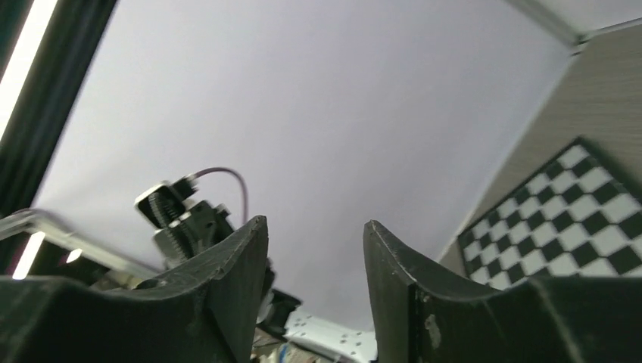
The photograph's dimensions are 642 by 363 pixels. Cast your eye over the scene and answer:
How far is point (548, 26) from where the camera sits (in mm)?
760

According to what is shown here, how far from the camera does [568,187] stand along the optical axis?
54.6 centimetres

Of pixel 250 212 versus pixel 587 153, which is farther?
pixel 250 212

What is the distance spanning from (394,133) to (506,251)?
0.360 metres

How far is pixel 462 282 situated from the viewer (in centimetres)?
7.3

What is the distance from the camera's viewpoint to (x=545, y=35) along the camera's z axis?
77.6 centimetres

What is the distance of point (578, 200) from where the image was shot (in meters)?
0.517

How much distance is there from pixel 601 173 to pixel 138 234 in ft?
3.136

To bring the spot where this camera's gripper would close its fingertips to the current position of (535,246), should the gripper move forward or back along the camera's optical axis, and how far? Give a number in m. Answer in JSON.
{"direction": "forward", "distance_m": 0.397}

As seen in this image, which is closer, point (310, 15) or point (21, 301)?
point (21, 301)

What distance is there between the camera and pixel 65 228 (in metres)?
0.779

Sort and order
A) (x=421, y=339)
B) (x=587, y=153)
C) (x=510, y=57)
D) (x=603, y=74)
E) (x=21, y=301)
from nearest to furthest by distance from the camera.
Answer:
1. (x=21, y=301)
2. (x=421, y=339)
3. (x=587, y=153)
4. (x=603, y=74)
5. (x=510, y=57)

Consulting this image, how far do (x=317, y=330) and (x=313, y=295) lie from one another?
0.252 meters

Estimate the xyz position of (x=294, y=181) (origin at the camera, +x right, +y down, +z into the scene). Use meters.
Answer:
(-0.071, -0.002, 0.812)

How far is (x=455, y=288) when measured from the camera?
6.6 centimetres

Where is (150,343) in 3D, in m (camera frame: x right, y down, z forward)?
(-0.027, 0.026, 0.051)

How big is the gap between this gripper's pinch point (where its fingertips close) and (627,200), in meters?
0.524

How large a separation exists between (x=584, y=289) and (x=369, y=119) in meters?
0.780

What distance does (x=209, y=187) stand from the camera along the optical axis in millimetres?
799

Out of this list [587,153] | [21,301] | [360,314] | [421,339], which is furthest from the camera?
[360,314]

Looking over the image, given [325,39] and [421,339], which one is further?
[325,39]

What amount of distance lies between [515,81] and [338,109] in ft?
1.447

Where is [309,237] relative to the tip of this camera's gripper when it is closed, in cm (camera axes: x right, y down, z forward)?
(-3.2, 12.4, 69.8)

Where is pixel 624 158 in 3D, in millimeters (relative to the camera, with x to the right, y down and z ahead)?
(471, -38, 506)

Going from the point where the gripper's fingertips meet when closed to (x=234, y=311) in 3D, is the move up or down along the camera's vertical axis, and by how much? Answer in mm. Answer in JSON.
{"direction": "down", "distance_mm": 18}

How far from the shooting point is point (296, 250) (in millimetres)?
853

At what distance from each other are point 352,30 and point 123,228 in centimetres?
72.8
